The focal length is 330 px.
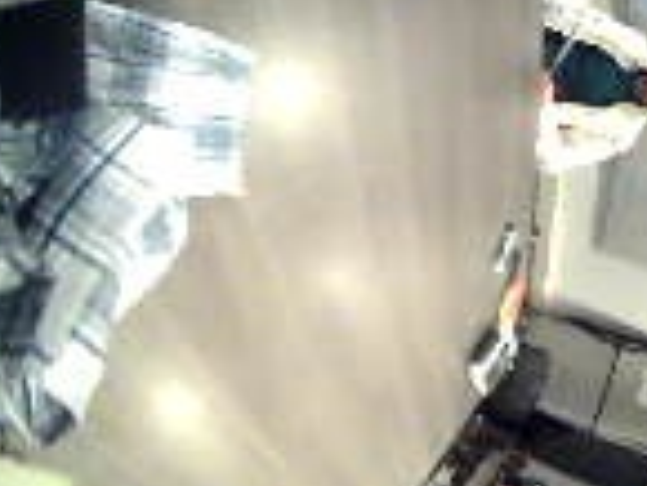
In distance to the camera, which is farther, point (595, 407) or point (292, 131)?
point (595, 407)

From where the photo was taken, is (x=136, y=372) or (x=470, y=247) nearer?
(x=136, y=372)

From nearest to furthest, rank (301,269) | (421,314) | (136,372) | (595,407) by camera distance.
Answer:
(136,372) < (301,269) < (421,314) < (595,407)

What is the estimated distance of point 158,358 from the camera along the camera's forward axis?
269 mm

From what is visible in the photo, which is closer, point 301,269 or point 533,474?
point 301,269

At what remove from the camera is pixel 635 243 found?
4.336 ft

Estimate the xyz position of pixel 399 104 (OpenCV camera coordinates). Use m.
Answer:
(0.082, -0.163, 0.370)

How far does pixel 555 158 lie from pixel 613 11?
946 millimetres

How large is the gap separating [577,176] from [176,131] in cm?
195.7

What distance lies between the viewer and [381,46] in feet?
1.084

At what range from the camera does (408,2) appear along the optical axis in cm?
33.3

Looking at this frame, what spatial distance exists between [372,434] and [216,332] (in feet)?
1.169

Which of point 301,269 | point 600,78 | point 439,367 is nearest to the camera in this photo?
point 301,269

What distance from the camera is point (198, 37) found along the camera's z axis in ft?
0.745

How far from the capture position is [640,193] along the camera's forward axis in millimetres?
1209

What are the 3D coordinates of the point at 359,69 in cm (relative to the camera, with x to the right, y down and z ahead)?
(2.9, -17.8, 32.3)

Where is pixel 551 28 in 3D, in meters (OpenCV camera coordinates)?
(0.786, -0.824, 0.913)

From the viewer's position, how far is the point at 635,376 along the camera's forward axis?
1.320 m

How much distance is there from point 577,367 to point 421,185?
1.951 metres

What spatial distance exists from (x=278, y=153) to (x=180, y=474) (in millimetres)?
326

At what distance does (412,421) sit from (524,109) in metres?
0.697

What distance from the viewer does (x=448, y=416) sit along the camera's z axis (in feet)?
2.353

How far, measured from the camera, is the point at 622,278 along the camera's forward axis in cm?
146.1
